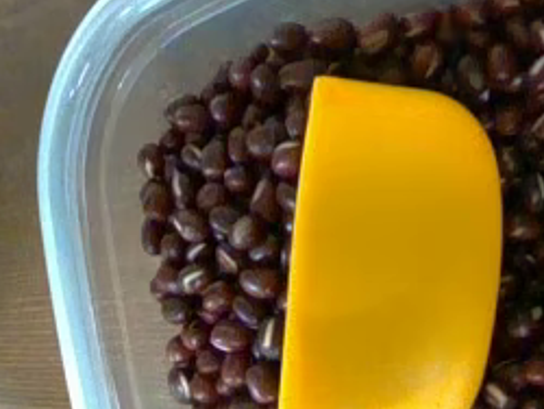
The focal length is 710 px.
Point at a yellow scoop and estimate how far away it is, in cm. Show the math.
Position in the image: (399, 229)
Opposite edges: (288, 287), (491, 306)
Size in pixels = √((491 − 288)² + (306 − 287)²) = 204 px
Physical size ≈ 3.0 cm
Depth = focal length × physical size ÷ size in pixels = 710 × 3.0 ÷ 204 = 10.4 cm
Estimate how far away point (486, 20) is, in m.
0.121
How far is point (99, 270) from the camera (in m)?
0.139
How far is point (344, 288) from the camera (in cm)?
9.6
